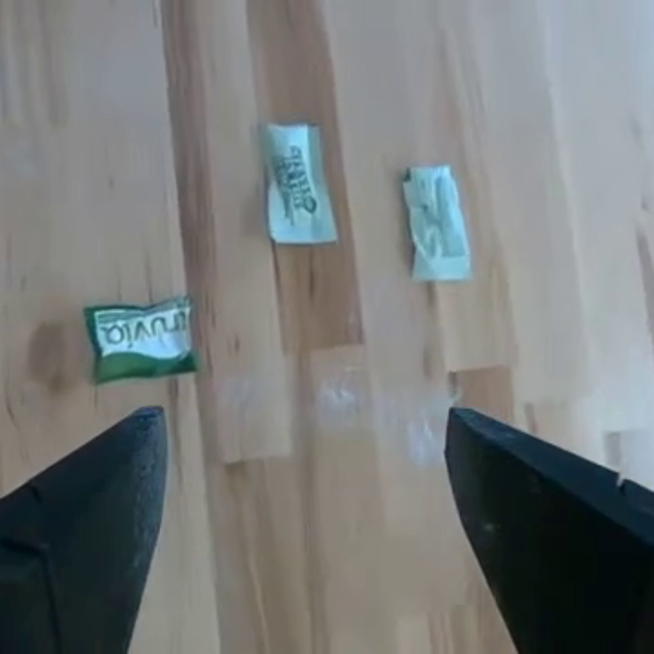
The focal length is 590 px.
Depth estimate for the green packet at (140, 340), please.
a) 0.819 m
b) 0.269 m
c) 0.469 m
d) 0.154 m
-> b)
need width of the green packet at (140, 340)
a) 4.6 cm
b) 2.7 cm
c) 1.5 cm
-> a)
